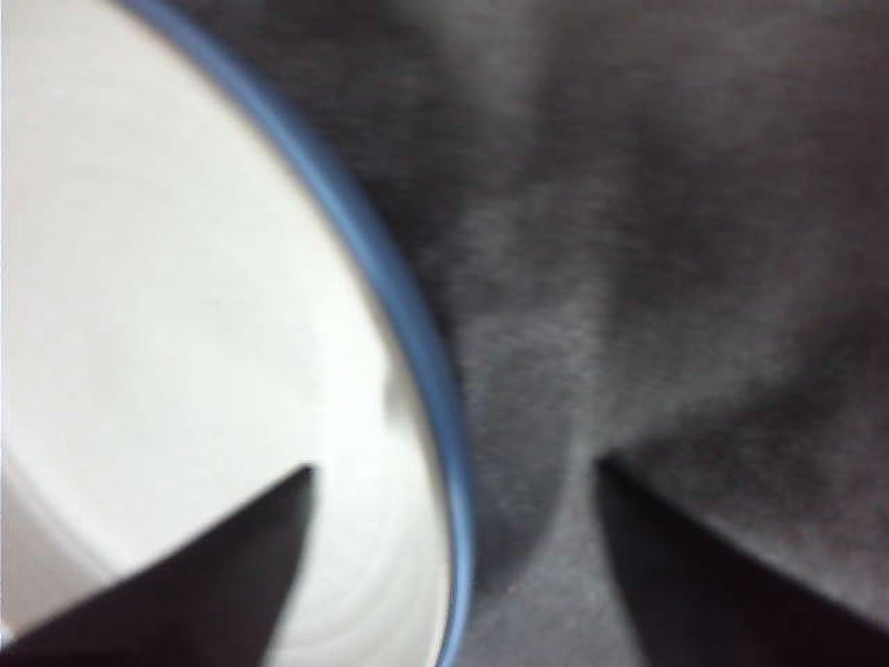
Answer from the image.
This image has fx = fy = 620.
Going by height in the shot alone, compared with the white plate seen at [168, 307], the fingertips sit lower.
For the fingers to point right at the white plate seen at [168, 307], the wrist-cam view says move up.
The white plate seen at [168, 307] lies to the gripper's left.
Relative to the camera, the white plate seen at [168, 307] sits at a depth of 154 mm.
